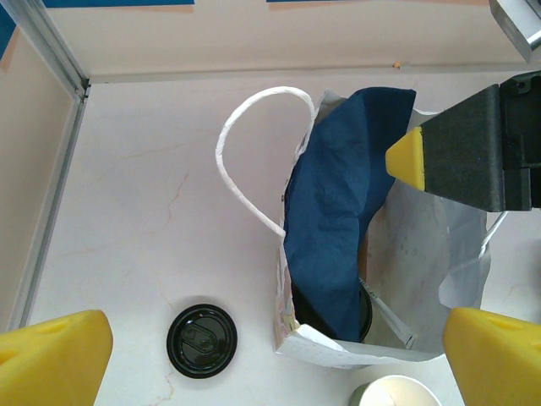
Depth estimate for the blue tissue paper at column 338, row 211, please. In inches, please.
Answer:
Approximately 11.9 inches.
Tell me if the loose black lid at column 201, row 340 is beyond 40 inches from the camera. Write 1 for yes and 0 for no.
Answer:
0
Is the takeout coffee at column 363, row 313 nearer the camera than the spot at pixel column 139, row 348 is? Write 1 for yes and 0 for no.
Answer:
1
